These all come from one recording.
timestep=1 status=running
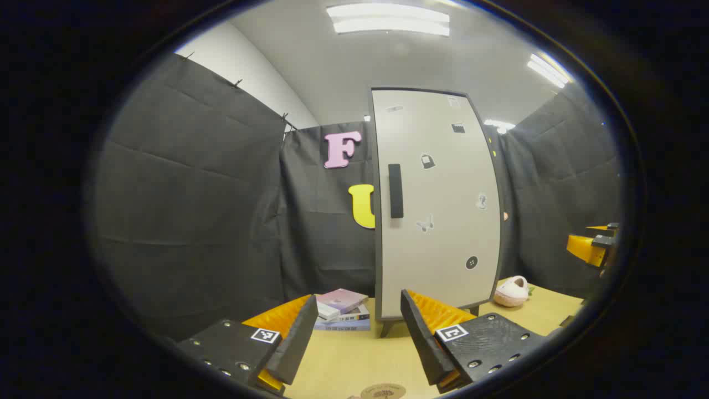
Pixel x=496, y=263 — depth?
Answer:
Approx. 1.2 feet
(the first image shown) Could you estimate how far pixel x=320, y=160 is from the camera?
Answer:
Approx. 4.1 feet
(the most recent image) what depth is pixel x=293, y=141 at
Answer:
Approx. 4.3 feet
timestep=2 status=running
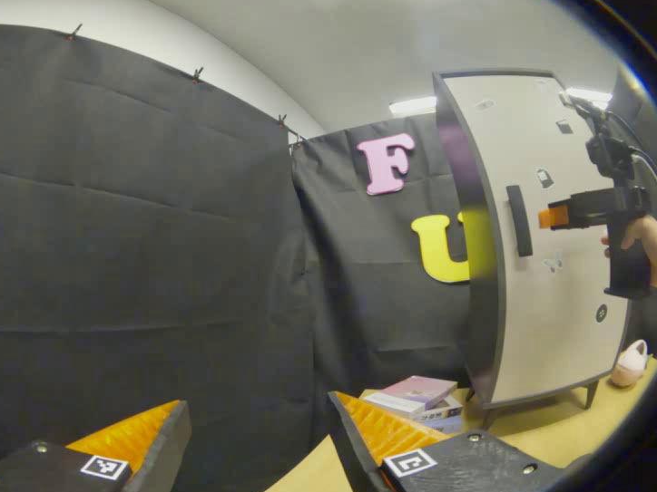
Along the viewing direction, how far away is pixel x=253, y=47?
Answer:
Approx. 6.3 feet
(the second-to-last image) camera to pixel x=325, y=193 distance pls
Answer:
Approx. 3.8 feet
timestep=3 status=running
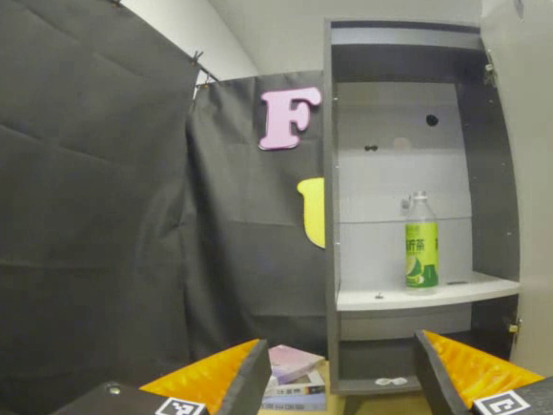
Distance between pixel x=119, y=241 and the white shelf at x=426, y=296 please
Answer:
Approx. 3.1 feet
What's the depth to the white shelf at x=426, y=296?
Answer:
Approx. 1.6 feet
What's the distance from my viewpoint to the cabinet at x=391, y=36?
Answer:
Approx. 1.8 feet
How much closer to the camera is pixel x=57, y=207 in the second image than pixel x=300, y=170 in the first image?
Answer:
2.6 feet
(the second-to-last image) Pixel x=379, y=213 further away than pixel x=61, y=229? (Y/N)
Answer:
Y
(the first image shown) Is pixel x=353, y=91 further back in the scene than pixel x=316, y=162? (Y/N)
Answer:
Y
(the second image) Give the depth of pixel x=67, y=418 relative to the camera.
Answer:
Approx. 1.1 feet
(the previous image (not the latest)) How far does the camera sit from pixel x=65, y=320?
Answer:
Approx. 1.3 feet
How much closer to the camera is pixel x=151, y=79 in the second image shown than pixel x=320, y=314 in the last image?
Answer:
1.1 feet
